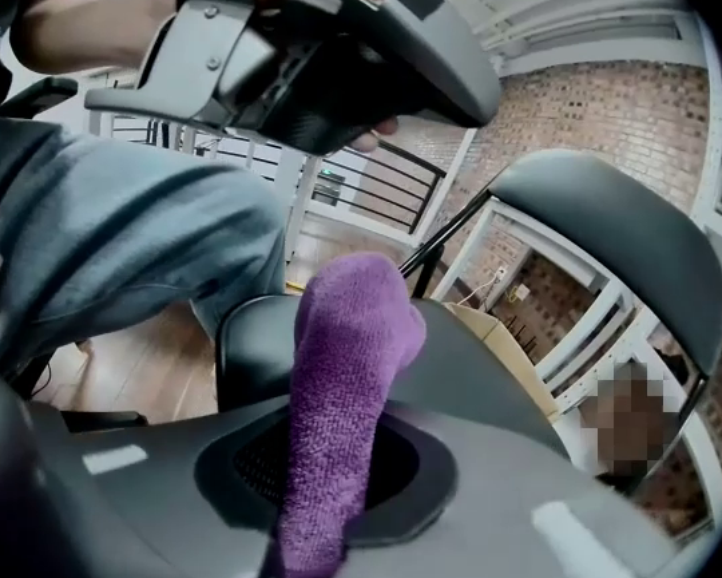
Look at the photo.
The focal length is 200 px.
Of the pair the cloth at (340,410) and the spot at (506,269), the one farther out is the spot at (506,269).
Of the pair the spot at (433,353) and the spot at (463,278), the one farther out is the spot at (463,278).
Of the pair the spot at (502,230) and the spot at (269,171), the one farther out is the spot at (269,171).
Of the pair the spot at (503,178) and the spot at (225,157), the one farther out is the spot at (225,157).
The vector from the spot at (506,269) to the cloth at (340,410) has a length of 1.75 m.
